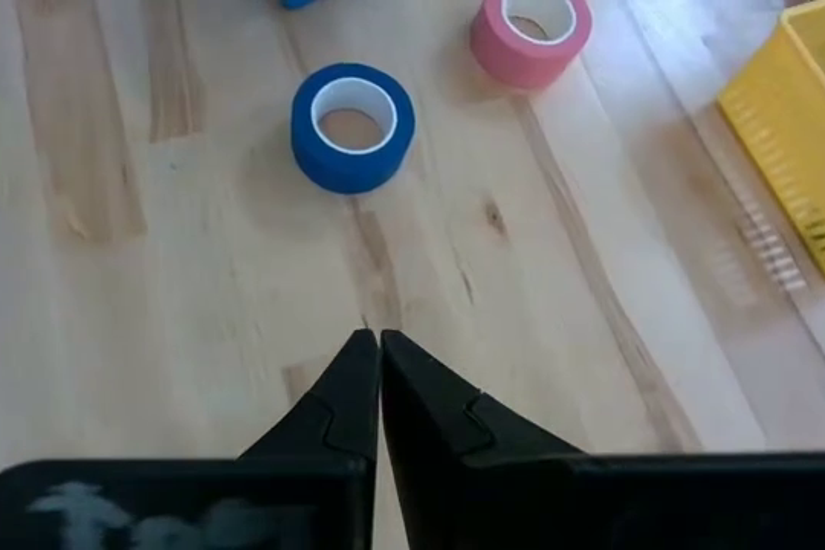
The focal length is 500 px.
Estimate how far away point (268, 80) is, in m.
0.269
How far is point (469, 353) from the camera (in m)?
0.241
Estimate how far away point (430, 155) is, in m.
0.267
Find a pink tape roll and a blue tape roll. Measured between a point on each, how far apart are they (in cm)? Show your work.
Pink tape roll: pixel (524, 60), depth ≈ 26.7 cm
Blue tape roll: pixel (349, 84), depth ≈ 24.8 cm
Offset across the image ≈ 9.7 cm
Depth offset = 26.7 − 24.8 = 1.9 cm
Distance = √(offset across the image² + depth offset²) = √(9.7² + 1.9²) = 9.9 cm
